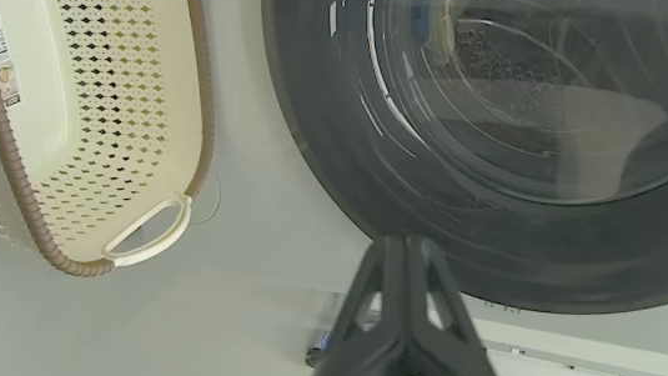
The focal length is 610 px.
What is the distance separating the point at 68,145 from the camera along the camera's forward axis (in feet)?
1.920

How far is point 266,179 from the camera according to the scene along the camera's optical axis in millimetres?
608

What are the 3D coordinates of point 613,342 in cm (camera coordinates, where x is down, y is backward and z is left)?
(14.9, -55.3, -26.9)

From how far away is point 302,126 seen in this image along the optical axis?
0.540 m

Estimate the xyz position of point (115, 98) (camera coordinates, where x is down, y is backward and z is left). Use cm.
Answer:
(-8.1, -57.5, 19.6)

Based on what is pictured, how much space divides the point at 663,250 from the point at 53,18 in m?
0.566

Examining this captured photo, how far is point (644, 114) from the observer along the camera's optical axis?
502mm

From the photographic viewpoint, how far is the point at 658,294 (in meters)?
0.493

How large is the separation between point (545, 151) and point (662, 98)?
4.39 inches

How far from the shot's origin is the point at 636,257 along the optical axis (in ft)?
1.656

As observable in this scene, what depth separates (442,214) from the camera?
0.578m

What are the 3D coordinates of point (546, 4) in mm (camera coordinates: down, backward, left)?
(-151, -485, -174)

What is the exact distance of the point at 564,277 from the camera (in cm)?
53.0

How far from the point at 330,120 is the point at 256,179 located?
4.47 inches

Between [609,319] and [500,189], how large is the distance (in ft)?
0.535

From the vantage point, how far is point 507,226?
0.559m

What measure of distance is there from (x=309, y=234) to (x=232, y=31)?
0.674 feet
